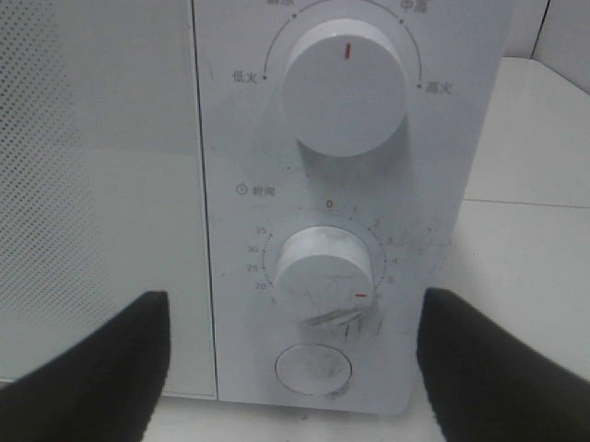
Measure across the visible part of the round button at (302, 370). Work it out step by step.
Actual size ≈ 3.6 cm
Endpoints: (275, 370), (351, 370)
Size in pixels = 351 - 275 = 76 px
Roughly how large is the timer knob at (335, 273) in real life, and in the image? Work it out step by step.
Actual size ≈ 3.6 cm
Endpoints: (274, 280), (372, 269)
Size in pixels = √((372 - 274)² + (280 - 269)²) = 99 px
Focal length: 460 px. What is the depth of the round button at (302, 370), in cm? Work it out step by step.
Distance = focal length × actual size / size in pixels = 460 × 3.6 / 76 = 21.8 cm
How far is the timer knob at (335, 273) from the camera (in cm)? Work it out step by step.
Distance = focal length × actual size / size in pixels = 460 × 3.6 / 99 = 16.7 cm
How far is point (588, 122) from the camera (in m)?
0.663
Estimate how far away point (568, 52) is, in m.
0.808
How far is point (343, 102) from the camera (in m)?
0.133
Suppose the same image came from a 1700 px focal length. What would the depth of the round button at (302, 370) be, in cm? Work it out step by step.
Distance = focal length × actual size / size in pixels = 1700 × 3.6 / 76 = 80.5 cm
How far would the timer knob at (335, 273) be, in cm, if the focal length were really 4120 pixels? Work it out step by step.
Distance = focal length × actual size / size in pixels = 4120 × 3.6 / 99 = 149.8 cm
